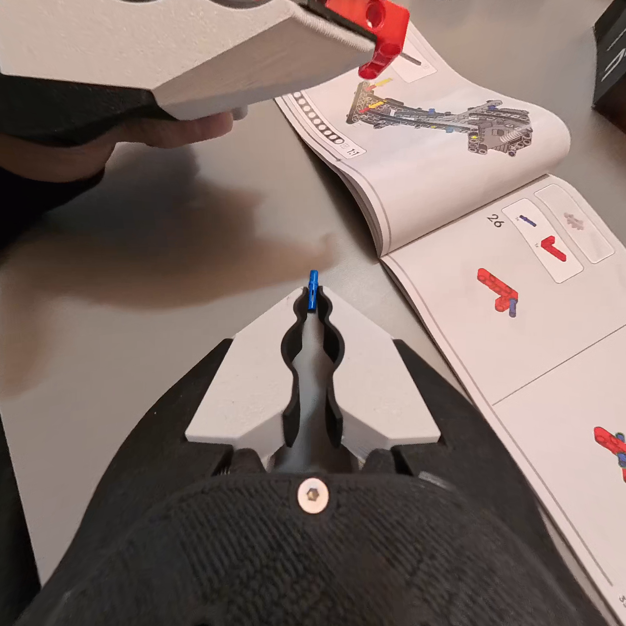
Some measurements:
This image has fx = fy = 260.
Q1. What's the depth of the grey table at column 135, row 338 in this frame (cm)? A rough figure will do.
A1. Close to 15 cm.

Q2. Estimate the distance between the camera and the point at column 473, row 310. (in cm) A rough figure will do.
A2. The depth is 15 cm.

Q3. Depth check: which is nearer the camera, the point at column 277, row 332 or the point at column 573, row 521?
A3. Pretty sure it's the point at column 277, row 332.

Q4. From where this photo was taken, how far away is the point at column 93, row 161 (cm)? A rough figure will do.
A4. Roughly 13 cm.

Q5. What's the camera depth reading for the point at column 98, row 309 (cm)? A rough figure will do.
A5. Estimated at 16 cm.

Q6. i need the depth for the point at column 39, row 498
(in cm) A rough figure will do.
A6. It's 13 cm away.

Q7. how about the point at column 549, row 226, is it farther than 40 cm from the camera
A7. No.

